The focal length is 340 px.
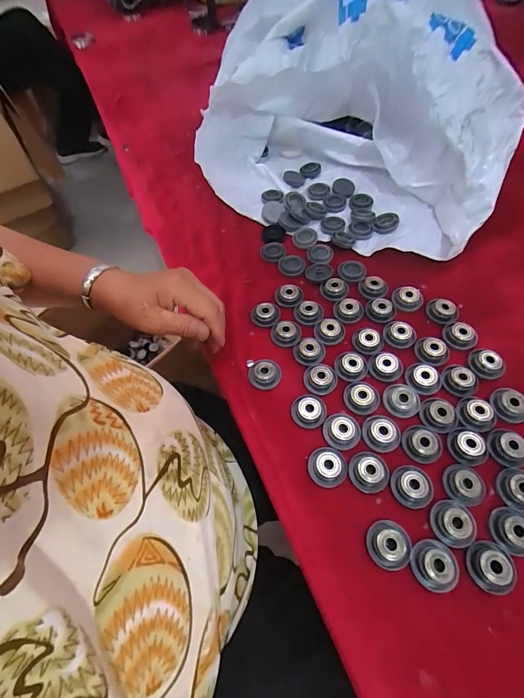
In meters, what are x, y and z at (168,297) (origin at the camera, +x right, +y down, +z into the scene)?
(-0.084, -0.046, 0.304)

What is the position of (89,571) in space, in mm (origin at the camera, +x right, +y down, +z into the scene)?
(-92, 119, 179)

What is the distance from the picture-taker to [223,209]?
0.506 meters

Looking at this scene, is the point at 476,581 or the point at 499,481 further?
the point at 499,481

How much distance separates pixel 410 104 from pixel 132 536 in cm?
58.3

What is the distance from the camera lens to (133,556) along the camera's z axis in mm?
200

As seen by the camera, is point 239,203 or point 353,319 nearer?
point 353,319

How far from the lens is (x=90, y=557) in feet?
0.598

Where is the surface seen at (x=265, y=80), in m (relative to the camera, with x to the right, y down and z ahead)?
(0.005, -0.397, 0.497)

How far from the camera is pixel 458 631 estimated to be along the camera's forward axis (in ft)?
0.787

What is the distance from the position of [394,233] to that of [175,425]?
0.366 meters

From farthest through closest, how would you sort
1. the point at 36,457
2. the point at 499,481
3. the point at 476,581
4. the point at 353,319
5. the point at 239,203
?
the point at 239,203 → the point at 353,319 → the point at 499,481 → the point at 476,581 → the point at 36,457

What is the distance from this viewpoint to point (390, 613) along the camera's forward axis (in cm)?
25.1

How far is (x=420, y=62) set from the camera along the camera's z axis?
0.421m

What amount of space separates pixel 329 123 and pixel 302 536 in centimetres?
61.3

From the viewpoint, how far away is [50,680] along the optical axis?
0.486 feet

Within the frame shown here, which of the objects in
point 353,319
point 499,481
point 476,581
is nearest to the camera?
point 476,581

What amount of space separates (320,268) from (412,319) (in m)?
0.125

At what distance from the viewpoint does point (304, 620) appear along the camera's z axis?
0.329 meters

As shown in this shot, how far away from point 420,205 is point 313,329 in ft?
0.870

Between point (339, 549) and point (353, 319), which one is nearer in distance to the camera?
point (339, 549)

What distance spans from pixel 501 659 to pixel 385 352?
24.5 centimetres

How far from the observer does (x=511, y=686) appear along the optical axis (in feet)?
0.735
